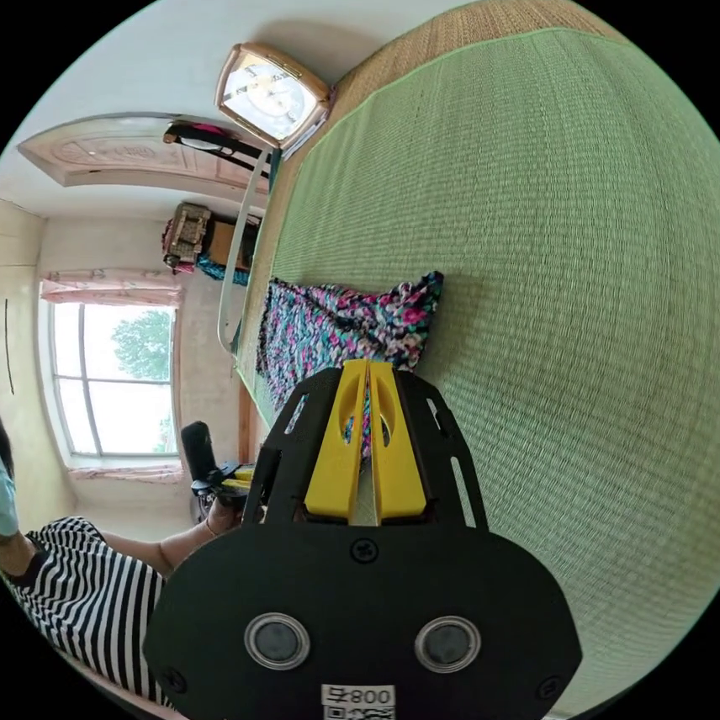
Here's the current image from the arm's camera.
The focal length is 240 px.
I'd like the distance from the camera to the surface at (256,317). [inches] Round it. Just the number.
27

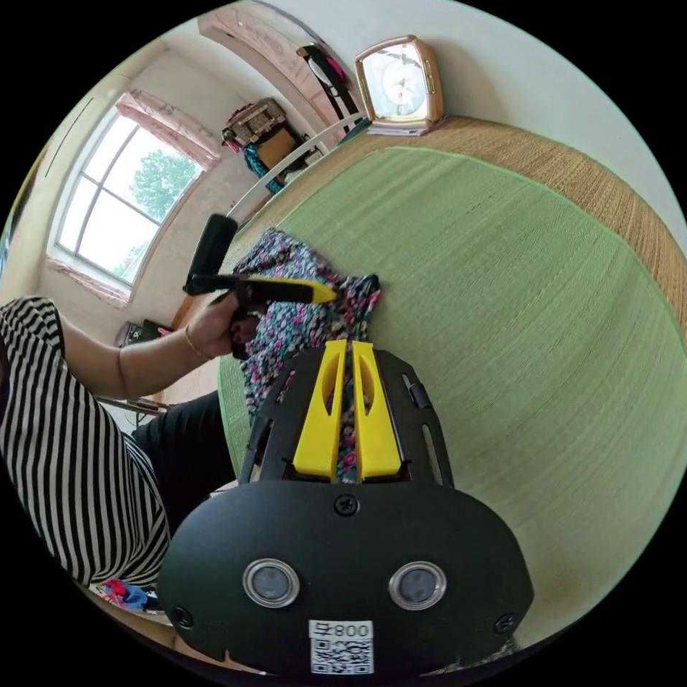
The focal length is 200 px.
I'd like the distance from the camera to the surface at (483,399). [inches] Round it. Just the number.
8

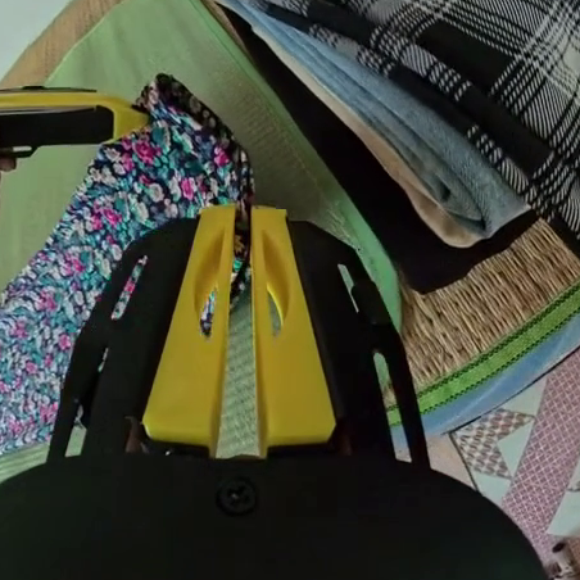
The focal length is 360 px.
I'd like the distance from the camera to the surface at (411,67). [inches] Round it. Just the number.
5

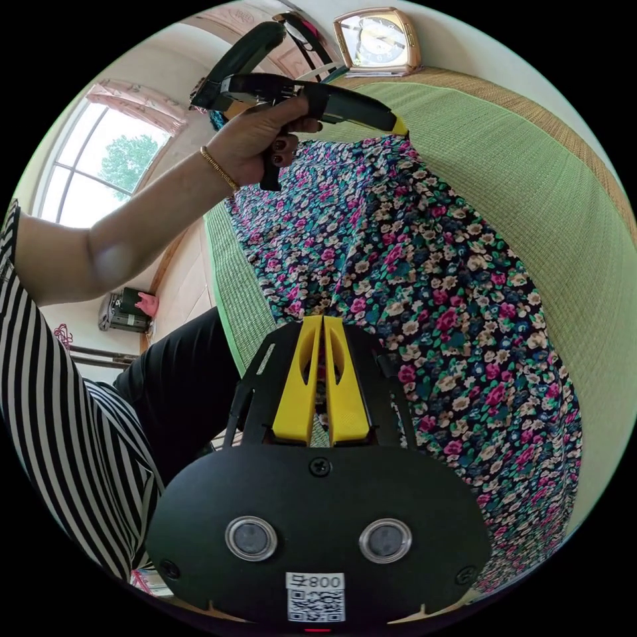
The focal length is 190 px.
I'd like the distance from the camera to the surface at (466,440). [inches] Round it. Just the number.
5

